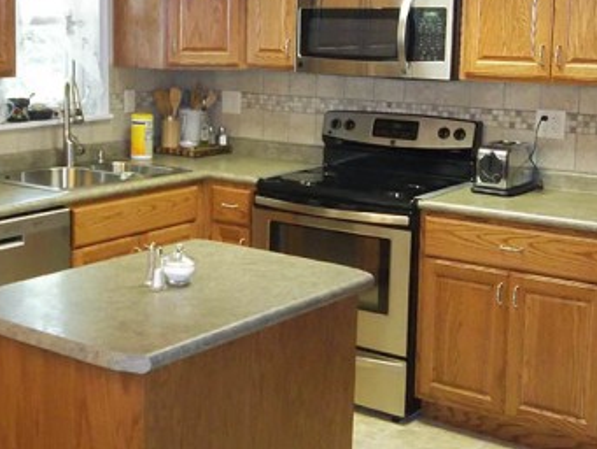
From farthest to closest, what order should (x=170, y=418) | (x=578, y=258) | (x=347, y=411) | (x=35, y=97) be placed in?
(x=35, y=97) > (x=578, y=258) > (x=347, y=411) > (x=170, y=418)

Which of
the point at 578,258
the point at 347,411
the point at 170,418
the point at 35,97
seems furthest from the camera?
the point at 35,97

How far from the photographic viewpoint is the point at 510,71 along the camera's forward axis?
407cm

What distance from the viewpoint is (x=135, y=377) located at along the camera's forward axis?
2.20m

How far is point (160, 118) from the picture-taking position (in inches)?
202

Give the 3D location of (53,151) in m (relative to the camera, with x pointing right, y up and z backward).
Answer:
(-1.11, 0.33, -4.57)

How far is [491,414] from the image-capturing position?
405cm

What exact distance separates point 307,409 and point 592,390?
1458mm

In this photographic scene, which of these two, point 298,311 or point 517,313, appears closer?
point 298,311

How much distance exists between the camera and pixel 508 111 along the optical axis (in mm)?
4457

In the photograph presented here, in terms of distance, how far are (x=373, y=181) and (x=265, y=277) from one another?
1806 millimetres

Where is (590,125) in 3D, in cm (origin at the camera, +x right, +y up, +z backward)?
(116, 40, -427)

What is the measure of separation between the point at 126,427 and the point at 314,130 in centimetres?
289

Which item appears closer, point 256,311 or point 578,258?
point 256,311

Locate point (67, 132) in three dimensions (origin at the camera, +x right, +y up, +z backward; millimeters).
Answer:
(-1030, 408, -4490)

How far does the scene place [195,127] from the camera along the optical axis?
506 cm

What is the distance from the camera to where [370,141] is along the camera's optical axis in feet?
15.5

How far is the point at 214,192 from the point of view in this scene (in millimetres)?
4579

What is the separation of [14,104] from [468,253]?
202cm

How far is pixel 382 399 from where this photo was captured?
13.8 ft

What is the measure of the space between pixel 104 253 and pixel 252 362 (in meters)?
1.71

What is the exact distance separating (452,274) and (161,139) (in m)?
1.77

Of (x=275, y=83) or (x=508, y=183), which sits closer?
(x=508, y=183)
